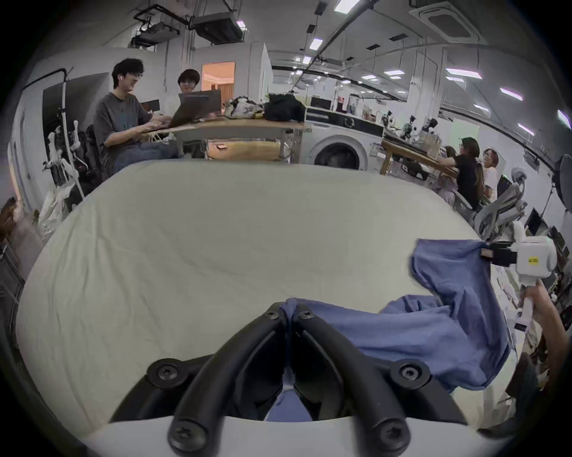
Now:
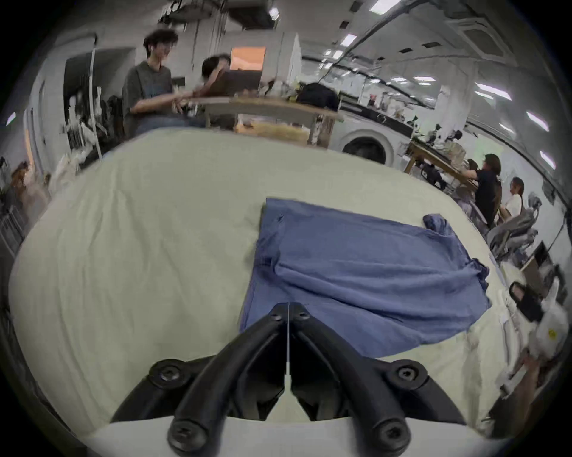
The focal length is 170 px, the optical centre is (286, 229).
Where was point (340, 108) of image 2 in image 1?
[307, 118]
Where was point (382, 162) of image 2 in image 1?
[357, 166]
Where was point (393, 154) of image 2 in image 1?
[366, 156]
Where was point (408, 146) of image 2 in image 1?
[380, 145]
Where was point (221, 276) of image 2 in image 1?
[186, 314]
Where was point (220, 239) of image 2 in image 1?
[184, 279]
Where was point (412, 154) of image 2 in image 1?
[387, 151]
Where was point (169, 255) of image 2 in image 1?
[144, 297]
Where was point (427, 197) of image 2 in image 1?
[404, 195]
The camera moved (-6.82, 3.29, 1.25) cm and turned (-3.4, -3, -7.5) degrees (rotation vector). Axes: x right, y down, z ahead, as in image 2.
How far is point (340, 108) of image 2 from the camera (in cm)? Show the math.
Match in image 1: (307, 118)
Lens distortion: too large to triangulate
Depth by eye: about 84.7 cm
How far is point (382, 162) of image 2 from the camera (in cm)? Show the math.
Match in image 1: (357, 166)
Lens distortion: too large to triangulate
Depth by eye: about 107.8 cm
